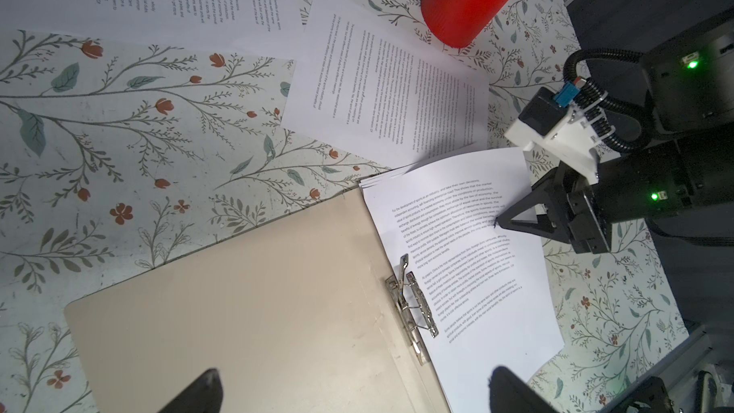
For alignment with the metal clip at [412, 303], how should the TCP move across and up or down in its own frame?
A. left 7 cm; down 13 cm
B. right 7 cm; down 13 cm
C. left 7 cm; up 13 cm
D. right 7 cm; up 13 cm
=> B.
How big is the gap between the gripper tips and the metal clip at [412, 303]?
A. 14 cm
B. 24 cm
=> B.
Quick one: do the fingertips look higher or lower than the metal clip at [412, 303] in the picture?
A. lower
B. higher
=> A.
